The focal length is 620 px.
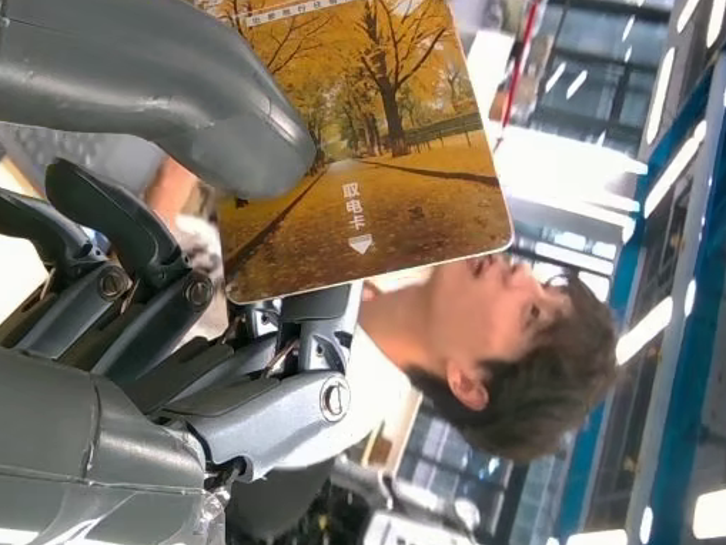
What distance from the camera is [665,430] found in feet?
12.754

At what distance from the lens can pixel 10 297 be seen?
554 mm

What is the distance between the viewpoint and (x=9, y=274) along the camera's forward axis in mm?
543

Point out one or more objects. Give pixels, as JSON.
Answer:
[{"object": "card", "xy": [361, 127]}]

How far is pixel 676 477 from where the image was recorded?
12.528ft

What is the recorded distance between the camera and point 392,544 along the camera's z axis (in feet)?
6.021

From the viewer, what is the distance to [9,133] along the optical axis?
18.70 inches
